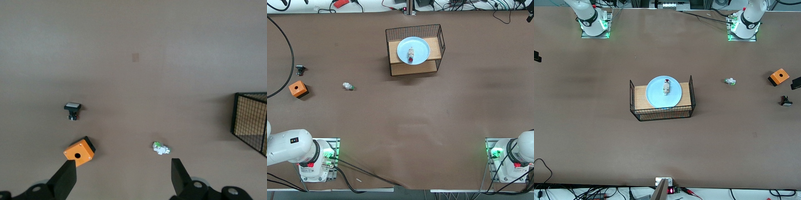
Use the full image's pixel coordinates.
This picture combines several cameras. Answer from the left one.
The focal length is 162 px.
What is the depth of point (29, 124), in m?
0.61
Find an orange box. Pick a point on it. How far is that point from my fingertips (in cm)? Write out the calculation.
Where the fingertips would meet: pixel (124, 162), depth ≈ 16.4 cm
Orange box: pixel (78, 152), depth ≈ 56.7 cm
Ahead = object depth − fingertip depth = 56.7 − 16.4 = 40.3 cm
Right of the fingertips ≈ -18.6 cm
Down from the fingertips ≈ 11.6 cm
Total distance = √(ahead² + right² + down²) = √(40.3² + (-18.6)² + 11.6²) = 45.9 cm
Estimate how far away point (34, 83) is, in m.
0.58
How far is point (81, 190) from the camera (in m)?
0.68
